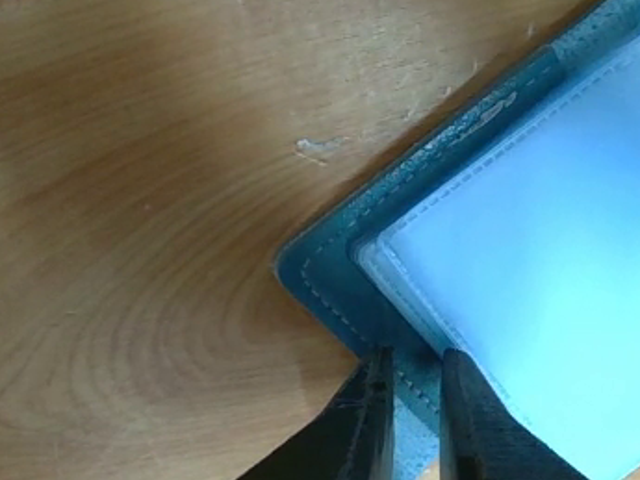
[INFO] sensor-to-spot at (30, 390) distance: 135 mm
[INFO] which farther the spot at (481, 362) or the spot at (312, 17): The spot at (481, 362)
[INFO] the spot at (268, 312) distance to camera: 139 mm
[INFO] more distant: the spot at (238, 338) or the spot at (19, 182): The spot at (238, 338)
